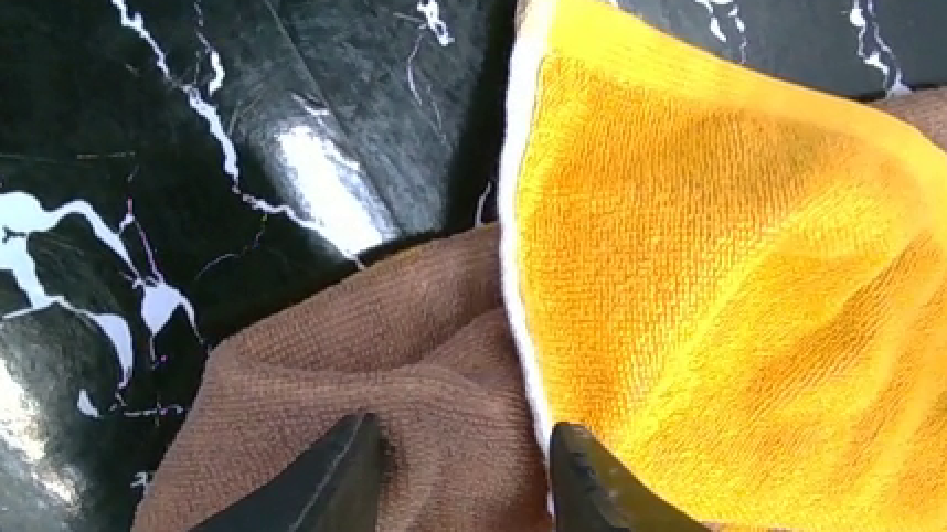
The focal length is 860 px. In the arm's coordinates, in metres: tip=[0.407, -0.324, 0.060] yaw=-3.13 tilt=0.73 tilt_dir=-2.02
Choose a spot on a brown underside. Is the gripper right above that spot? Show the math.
Brown underside: at (396, 398)
Spot straight below the gripper: (449, 425)
Gap right in the picture ≈ -0.009 m
Gap up in the picture ≈ 0.005 m
Picture right, in the arm's axes = (cos(yaw), sin(yaw)) = (cos(-3.13), sin(-3.13)) = (-1.000, -0.012)
Picture up, in the arm's axes = (-sin(yaw), cos(yaw)) = (0.012, -1.000)
Move = gap right × picture right + gap up × picture up = -0.009 × (-1.000, -0.012) + 0.005 × (0.012, -1.000) = (0.009, -0.005) m
Target = tip + move = (0.407, -0.324) + (0.009, -0.005) = (0.416, -0.329) m
Distance to move = √(0.009² + (-0.005)²) = 0.010 m
Lined up (within 0.02 m)? 0.010 < 0.02, so yes
